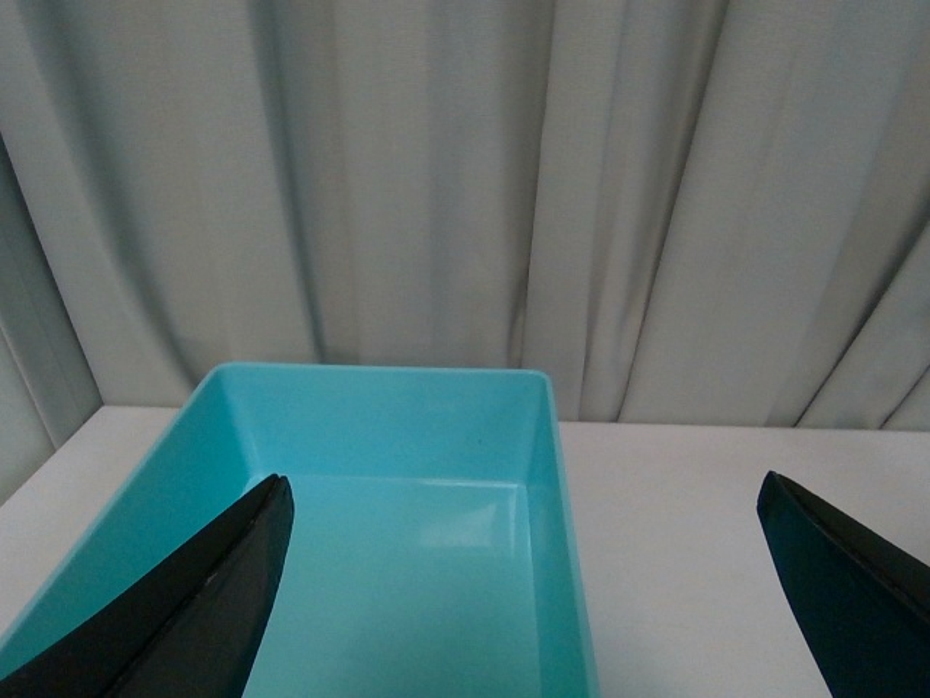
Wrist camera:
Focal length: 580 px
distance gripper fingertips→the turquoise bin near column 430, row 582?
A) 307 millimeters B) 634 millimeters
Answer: A
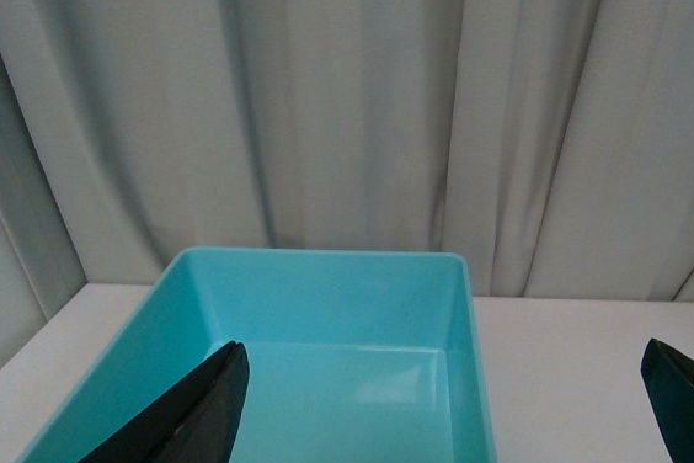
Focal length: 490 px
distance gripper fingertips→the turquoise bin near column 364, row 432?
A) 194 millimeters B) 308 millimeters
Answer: B
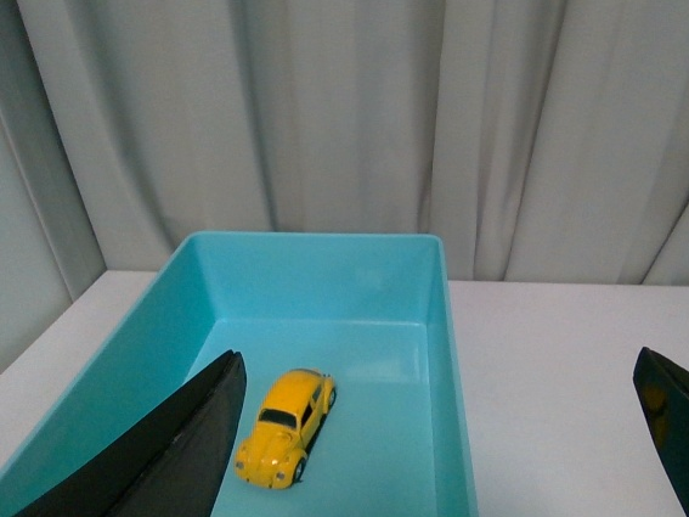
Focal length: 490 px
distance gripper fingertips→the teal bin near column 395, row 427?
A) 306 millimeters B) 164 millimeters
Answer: A
